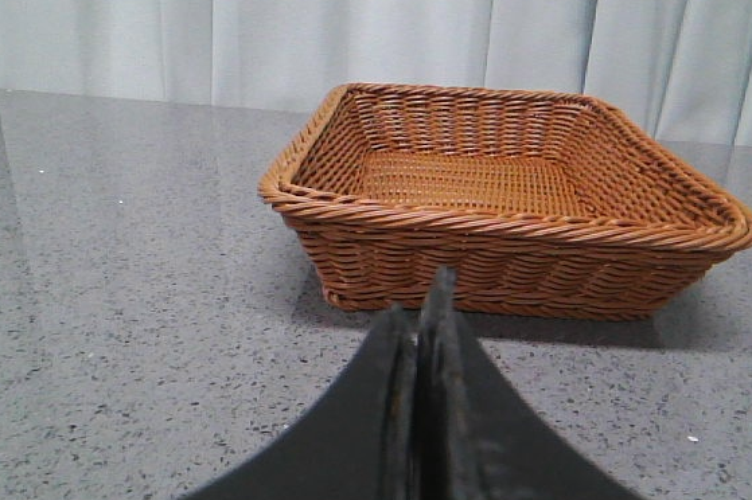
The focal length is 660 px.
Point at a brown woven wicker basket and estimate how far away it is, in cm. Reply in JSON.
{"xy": [513, 218], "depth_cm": 29.5}
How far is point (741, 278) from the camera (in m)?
0.417
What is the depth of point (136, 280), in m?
0.356
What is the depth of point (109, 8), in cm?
74.7
